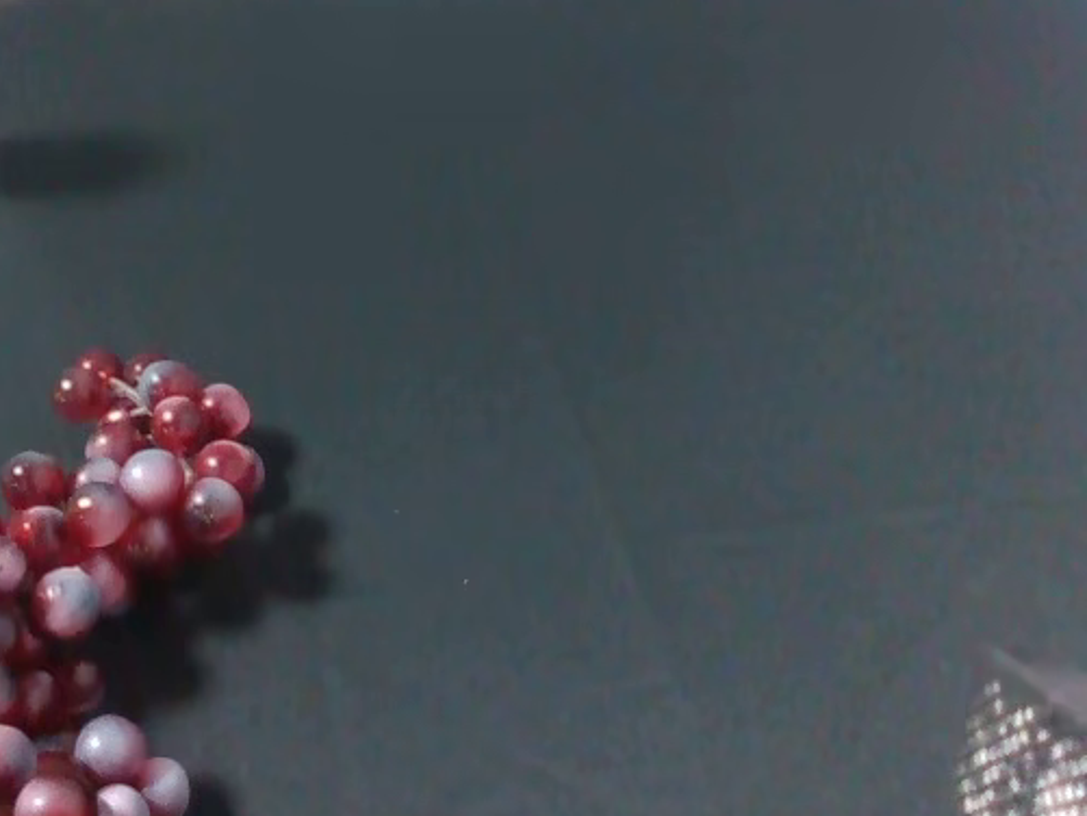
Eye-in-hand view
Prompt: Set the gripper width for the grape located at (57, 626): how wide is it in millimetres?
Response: It measures about 18 mm.

